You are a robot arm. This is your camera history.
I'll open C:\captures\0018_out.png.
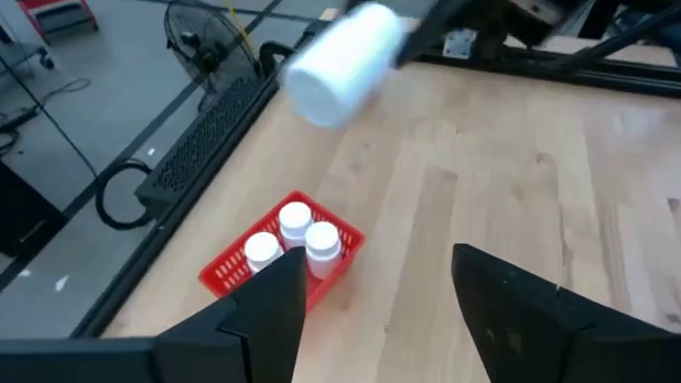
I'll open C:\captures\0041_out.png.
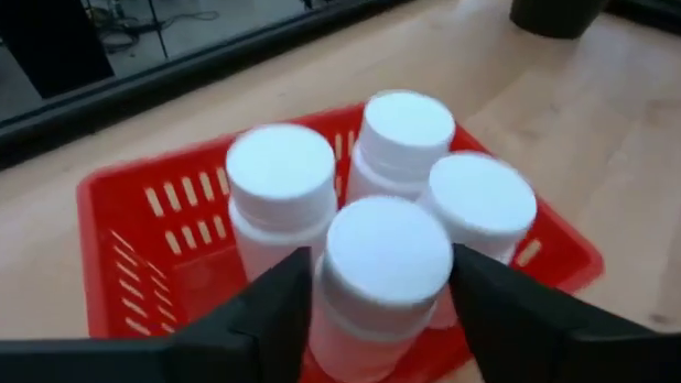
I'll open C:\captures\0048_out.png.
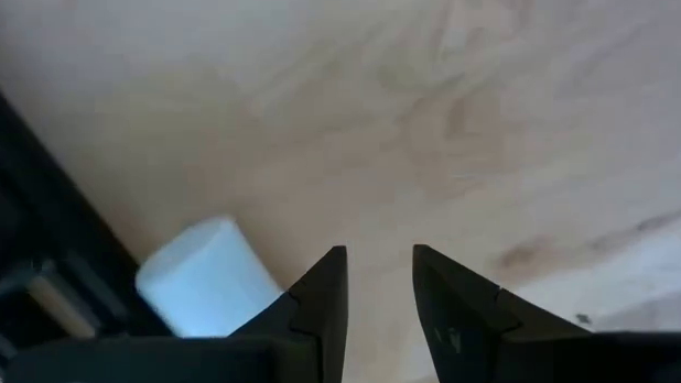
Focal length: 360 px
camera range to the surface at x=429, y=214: 151 millimetres
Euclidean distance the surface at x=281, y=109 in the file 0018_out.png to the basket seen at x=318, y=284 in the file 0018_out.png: 345 millimetres
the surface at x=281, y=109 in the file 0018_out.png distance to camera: 637 millimetres
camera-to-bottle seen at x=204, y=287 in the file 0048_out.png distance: 127 millimetres
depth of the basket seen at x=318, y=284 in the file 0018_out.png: 419 millimetres
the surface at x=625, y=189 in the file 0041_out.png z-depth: 229 millimetres
